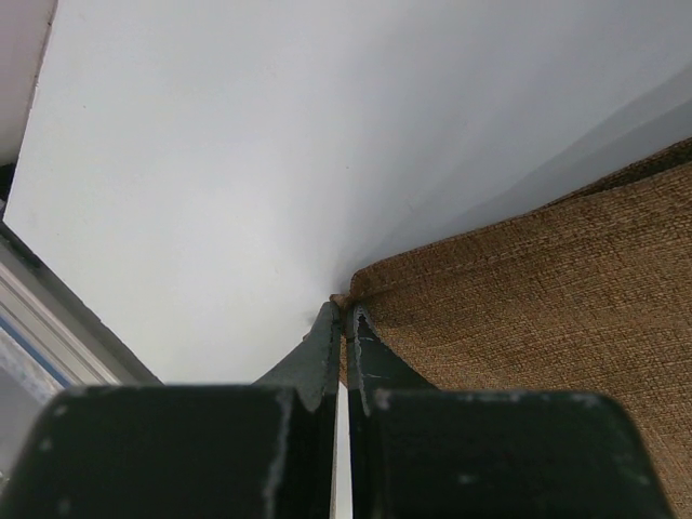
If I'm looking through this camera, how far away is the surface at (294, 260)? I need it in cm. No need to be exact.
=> roughly 16cm
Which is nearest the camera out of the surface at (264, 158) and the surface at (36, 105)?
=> the surface at (264, 158)
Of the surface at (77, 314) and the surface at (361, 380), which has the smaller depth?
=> the surface at (361, 380)
